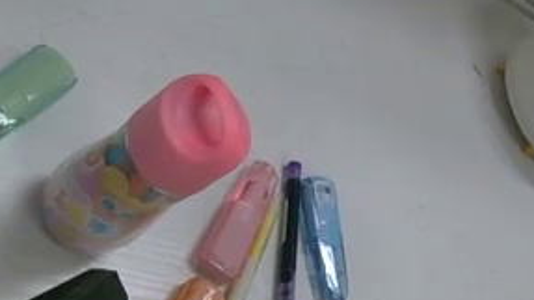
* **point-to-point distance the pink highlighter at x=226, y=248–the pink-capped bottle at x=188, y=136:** 142 millimetres.
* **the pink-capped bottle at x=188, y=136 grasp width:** 36 millimetres.
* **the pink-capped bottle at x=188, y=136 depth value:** 275 millimetres.
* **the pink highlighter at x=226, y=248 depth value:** 408 millimetres.
